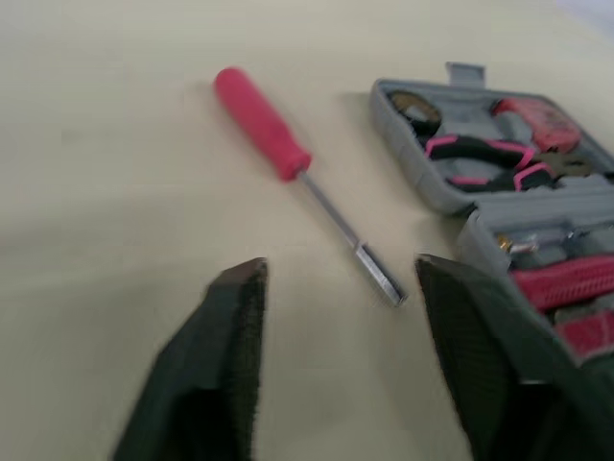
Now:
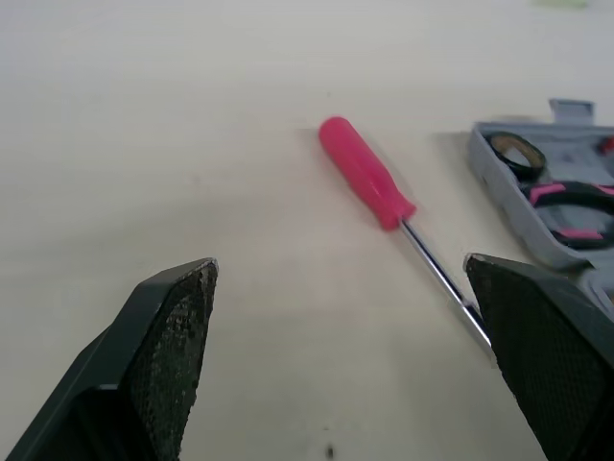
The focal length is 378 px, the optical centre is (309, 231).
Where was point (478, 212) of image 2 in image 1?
[377, 164]
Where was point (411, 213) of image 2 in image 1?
[309, 164]
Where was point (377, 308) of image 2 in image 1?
[271, 254]
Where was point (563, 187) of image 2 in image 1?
[455, 139]
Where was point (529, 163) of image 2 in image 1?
[426, 119]
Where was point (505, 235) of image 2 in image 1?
[402, 185]
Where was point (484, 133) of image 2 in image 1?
[386, 91]
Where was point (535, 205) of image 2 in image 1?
[431, 156]
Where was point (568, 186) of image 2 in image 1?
[460, 139]
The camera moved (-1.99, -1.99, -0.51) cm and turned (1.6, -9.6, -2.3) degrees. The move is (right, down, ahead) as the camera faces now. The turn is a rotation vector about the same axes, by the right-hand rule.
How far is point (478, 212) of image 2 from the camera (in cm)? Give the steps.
Match in image 1: (377, 164)
Lens distortion: small
With the camera's turn undone = (377, 164) rotated by (-1.6, 9.6, 2.3) degrees = (447, 176)
Shift in y = 176 - 212 = -36 px
Pixels from centre = 176 - 231 = -55 px
Depth = (focal length * move down - pixels from centre * move ahead) / shift = (378 * (-1.99) - (-55) * (-0.51)) / (-36) = (-752.22 - 28.05) / (-36) = -780.27 / (-36) = 21.7 cm
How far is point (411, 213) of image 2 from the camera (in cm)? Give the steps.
Match in image 1: (309, 164)
Lens distortion: small
With the camera's turn undone = (309, 164) rotated by (-1.6, 9.6, 2.3) degrees = (375, 175)
Shift in y = 175 - 213 = -38 px
Pixels from centre = 175 - 231 = -56 px
Depth = (focal length * move down - pixels from centre * move ahead) / shift = (378 * (-1.99) - (-56) * (-0.51)) / (-38) = (-752.22 - 28.56) / (-38) = -780.78 / (-38) = 20.5 cm
